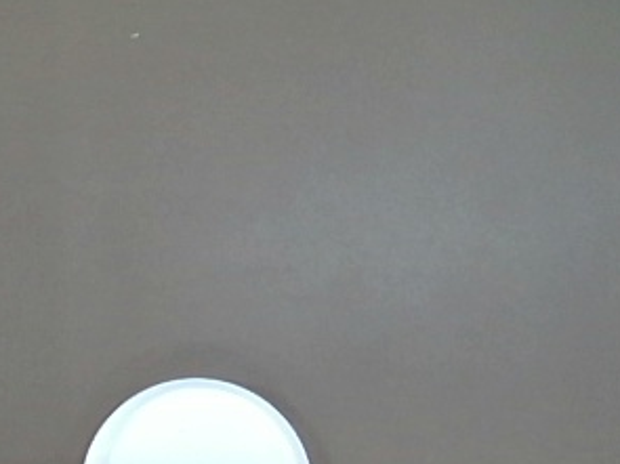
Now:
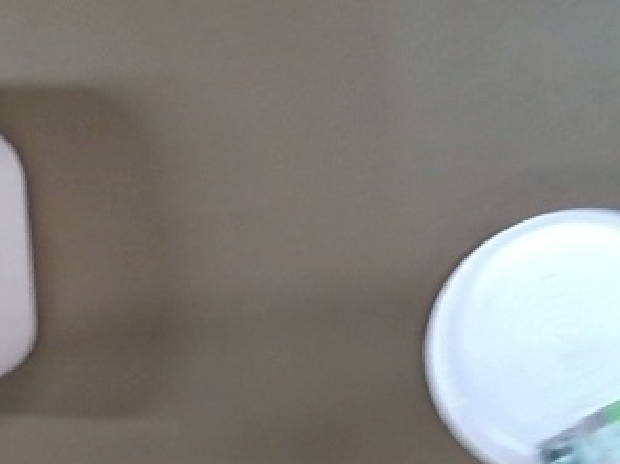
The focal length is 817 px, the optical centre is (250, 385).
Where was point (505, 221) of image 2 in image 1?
[146, 383]
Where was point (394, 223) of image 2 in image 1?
[57, 379]
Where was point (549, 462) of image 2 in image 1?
out of view
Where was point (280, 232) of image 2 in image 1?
out of view
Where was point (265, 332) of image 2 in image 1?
out of view
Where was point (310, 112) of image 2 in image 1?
out of view
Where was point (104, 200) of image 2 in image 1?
out of view
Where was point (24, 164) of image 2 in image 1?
out of view
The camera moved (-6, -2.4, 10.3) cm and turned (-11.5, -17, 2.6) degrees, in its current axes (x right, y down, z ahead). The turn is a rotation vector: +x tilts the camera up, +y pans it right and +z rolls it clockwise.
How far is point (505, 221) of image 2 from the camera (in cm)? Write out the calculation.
Same point in image 1: (146, 383)
Lens distortion: small
With the camera's turn undone = (146, 383) rotated by (11.5, 17, -2.6) degrees = (388, 214)
Disparity in x = 388 − 505 = -117 px
Pixels from centre = 388 − 250 = 138 px
Depth = (focal length × move right − pixels from centre × move ahead) / disparity = (817 × (-6) − 138 × 10.3) / (-117) = (-4902 − 1421.4) / (-117) = -6323.4 / (-117) = 54.0 cm
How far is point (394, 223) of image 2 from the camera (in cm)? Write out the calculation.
Same point in image 1: (57, 379)
Lens distortion: small
With the camera's turn undone = (57, 379) rotated by (11.5, 17, -2.6) degrees = (298, 217)
Disparity in x = 298 − 394 = -96 px
Pixels from centre = 298 − 250 = 48 px
Depth = (focal length × move right − pixels from centre × move ahead) / disparity = (817 × (-6) − 48 × 10.3) / (-96) = (-4902 − 494.4) / (-96) = -5396.4 / (-96) = 56.2 cm
